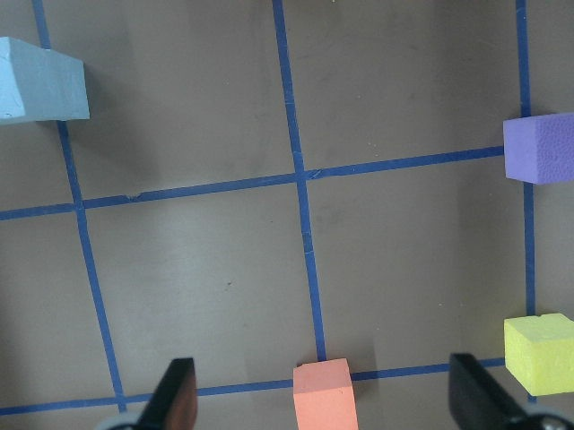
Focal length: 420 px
Figure out whether pixel 118,129 or pixel 4,73 is nearer the camera. Return JSON. Answer: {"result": "pixel 4,73"}
What depth would a depth sensor at the camera report for pixel 255,259 in cm? Return JSON. Answer: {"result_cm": 46.3}
Can you estimate how far pixel 255,259 is from pixel 47,146 in cm? Return JSON. Answer: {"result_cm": 25.4}
Find the depth of pixel 4,332. [cm] Return JSON. Answer: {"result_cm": 48.8}
Could you estimate how far pixel 47,146 is from the camera in cm? Return JSON. Answer: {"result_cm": 44.7}
